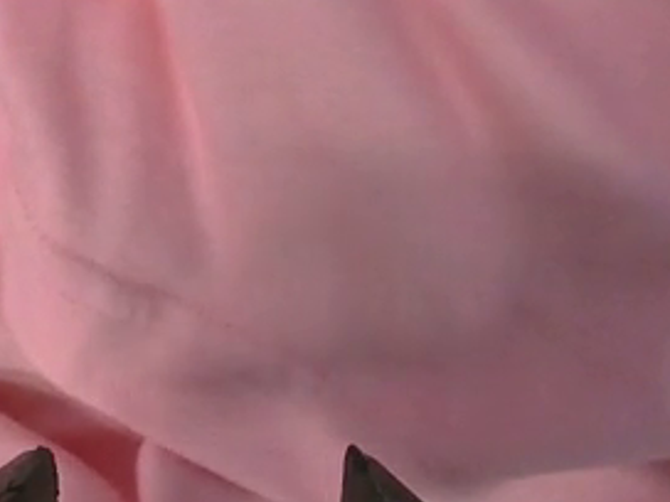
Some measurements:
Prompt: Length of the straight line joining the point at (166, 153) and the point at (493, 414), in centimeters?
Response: 8 cm

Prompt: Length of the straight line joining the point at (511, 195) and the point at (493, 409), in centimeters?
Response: 4 cm

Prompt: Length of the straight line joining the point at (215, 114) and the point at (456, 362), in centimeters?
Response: 6 cm

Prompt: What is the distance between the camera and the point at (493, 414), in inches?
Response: 7 in

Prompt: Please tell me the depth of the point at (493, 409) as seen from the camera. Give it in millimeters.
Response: 179 mm

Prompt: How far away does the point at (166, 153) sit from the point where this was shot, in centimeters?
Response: 17 cm

